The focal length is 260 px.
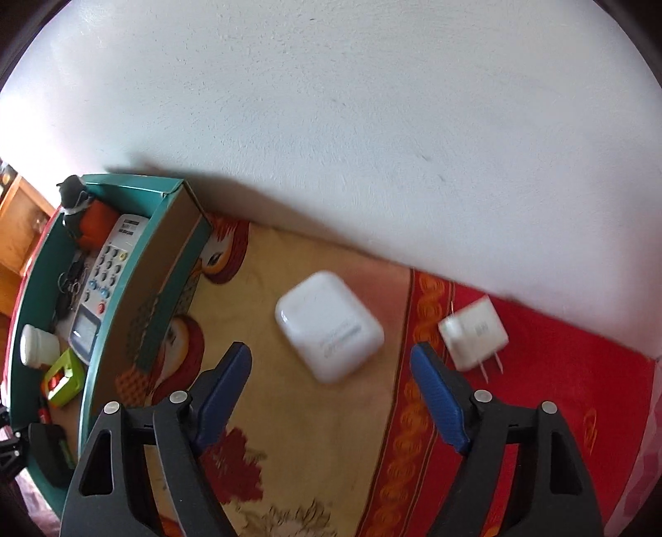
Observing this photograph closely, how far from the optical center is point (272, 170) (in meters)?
0.12

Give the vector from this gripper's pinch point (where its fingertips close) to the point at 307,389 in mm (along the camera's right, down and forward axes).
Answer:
(-15, 26, 5)

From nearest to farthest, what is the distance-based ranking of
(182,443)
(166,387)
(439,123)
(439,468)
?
(182,443) → (439,123) → (439,468) → (166,387)

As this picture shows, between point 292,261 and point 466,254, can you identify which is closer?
point 466,254

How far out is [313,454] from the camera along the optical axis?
11.9 cm

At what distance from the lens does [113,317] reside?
9.7 centimetres

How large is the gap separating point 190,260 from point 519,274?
21.6cm

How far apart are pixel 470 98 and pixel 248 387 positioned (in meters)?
0.17

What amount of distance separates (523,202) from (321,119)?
0.301 feet

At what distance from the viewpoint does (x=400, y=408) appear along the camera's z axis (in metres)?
0.13

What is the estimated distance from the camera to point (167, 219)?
0.12 meters

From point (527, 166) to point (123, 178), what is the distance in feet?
0.83

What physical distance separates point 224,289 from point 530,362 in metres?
0.22

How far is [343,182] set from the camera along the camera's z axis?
0.385ft

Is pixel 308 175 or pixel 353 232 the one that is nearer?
pixel 308 175

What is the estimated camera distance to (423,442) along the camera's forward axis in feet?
0.39

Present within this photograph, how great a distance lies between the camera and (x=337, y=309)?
0.13 metres

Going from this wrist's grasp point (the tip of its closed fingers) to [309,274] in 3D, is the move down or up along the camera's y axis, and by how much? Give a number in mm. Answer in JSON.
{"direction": "up", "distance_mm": 38}

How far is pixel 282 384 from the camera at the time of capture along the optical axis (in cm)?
13.5

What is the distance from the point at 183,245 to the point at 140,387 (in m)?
0.10

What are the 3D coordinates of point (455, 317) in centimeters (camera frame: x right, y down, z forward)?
(6.9, 2.2, 13.0)

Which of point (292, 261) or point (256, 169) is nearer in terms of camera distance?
point (256, 169)

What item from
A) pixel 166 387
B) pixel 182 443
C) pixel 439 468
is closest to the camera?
pixel 182 443

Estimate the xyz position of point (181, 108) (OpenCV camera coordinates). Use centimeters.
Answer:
(-7.7, -8.7, 9.3)

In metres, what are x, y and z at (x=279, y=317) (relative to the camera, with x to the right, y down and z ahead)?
(-0.028, 0.021, 0.137)

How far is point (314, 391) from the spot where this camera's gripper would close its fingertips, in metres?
0.03

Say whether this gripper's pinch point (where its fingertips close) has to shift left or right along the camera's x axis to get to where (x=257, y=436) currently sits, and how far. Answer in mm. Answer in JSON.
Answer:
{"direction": "left", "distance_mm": 44}
